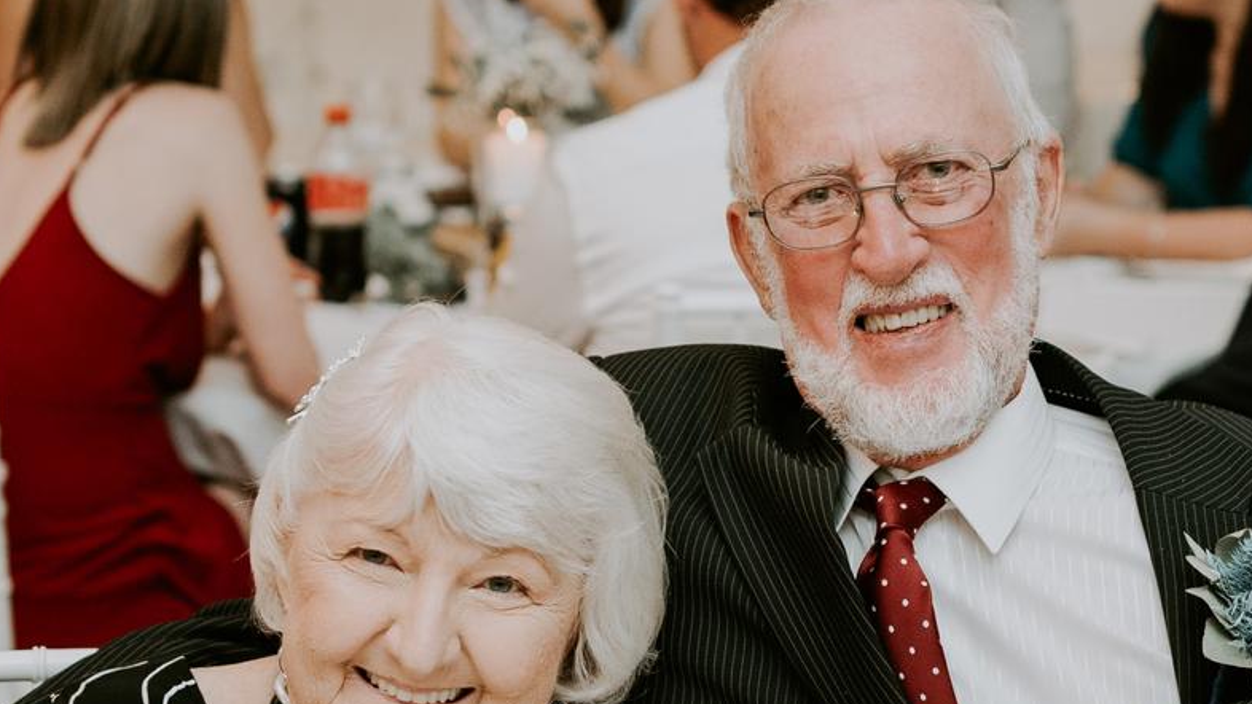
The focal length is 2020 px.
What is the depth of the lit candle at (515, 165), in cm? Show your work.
Opposite edges: (522, 115), (487, 219)
Physical span ≈ 19.2 cm
Span in pixels = √((522 − 487)² + (219 − 115)²) = 110 px
Depth = focal length × physical span / span in pixels = 2020 × 19.2 / 110 = 352.6 cm
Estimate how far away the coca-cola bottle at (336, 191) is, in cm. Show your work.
Opposite edges: (336, 104), (336, 303)
Physical span ≈ 35.5 cm
Span in pixels = 303 − 104 = 199 px
Depth = focal length × physical span / span in pixels = 2020 × 35.5 / 199 = 360.4 cm
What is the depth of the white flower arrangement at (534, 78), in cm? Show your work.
Opposite edges: (468, 87), (596, 87)
Physical span ≈ 24.2 cm
Span in pixels = 596 − 468 = 128 px
Depth = focal length × physical span / span in pixels = 2020 × 24.2 / 128 = 381.9 cm
